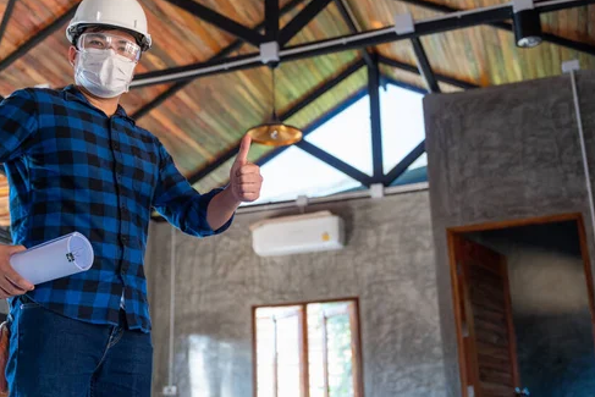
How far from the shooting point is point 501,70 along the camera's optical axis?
324 inches

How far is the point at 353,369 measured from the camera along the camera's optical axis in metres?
8.81

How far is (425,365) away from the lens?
8575 mm

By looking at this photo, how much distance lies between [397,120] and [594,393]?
3.70 meters

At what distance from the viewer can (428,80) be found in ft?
27.3

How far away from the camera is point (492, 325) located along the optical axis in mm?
6643

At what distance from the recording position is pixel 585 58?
24.9 feet

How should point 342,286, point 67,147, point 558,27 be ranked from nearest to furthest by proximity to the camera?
point 67,147 → point 558,27 → point 342,286

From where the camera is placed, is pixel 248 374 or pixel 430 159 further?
pixel 248 374

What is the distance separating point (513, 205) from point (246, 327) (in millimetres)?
4255

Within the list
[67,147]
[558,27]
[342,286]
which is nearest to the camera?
[67,147]

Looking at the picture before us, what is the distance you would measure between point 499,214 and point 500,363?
126cm

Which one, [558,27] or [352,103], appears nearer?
[558,27]

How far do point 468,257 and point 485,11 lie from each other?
1921 mm

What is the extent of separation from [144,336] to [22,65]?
6764 mm

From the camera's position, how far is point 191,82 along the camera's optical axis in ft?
29.2

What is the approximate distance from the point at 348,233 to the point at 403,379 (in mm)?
1764

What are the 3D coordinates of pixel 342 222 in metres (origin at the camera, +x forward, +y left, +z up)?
(9.23, -0.52, -0.28)

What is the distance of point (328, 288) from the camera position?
918 cm

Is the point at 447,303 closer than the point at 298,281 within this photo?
Yes

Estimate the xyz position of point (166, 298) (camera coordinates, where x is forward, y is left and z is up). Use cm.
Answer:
(1002, 163, -125)

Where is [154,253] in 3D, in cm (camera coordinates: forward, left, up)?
(1023, 182, -70)

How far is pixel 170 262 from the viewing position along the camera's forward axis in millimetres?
10127
